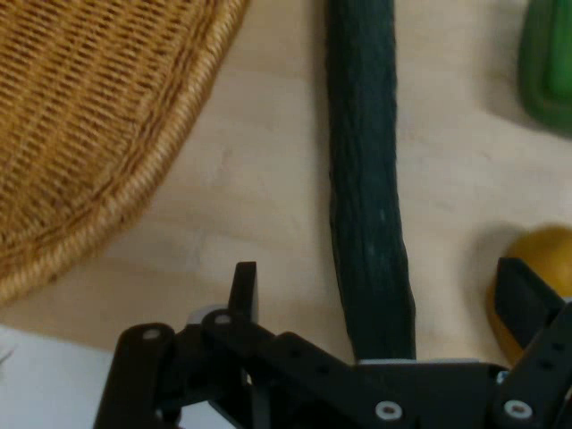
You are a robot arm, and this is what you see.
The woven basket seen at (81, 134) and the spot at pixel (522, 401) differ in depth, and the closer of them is the spot at pixel (522, 401).
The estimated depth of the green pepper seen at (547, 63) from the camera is 28.0 cm.
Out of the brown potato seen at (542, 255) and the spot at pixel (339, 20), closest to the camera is the brown potato seen at (542, 255).
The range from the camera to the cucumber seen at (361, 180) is 26.9 cm.
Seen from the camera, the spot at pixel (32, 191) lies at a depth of 27.9 cm.
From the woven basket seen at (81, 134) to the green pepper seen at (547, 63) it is 24.4 cm.
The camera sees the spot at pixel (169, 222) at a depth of 28.2 cm.
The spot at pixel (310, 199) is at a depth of 28.5 cm.
